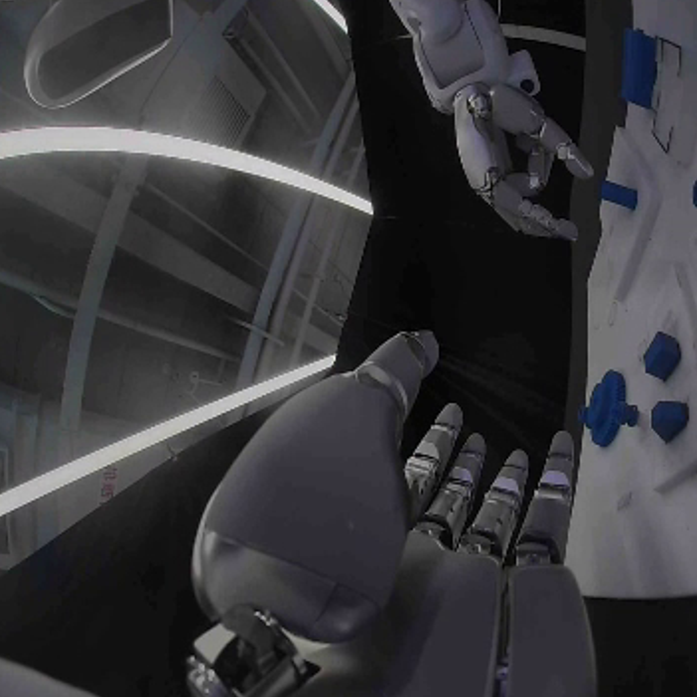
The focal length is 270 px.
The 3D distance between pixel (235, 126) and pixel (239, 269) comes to 1.07m.
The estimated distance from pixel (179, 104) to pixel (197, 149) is 0.88m.
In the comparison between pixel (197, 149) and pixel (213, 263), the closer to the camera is pixel (197, 149).
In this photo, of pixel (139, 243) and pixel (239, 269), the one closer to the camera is pixel (139, 243).
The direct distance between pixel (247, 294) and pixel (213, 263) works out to 0.38m.
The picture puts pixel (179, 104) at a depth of 1.63m.
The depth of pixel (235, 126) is 2.03m.
